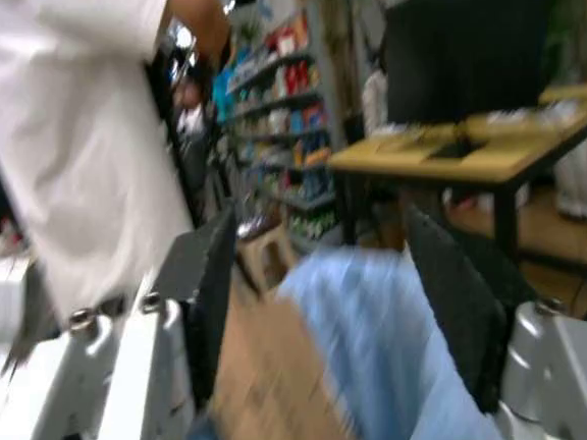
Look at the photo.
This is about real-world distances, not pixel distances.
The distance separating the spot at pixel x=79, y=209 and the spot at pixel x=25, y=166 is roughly 0.09 m.
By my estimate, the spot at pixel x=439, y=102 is 1.21 m from the camera.
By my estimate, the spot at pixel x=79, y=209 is 0.56 m from the camera.
